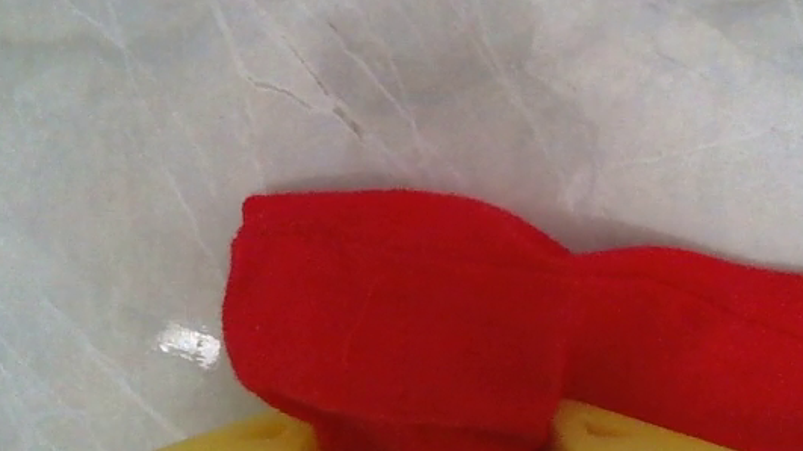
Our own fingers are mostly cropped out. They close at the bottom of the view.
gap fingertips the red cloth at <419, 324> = 26 mm
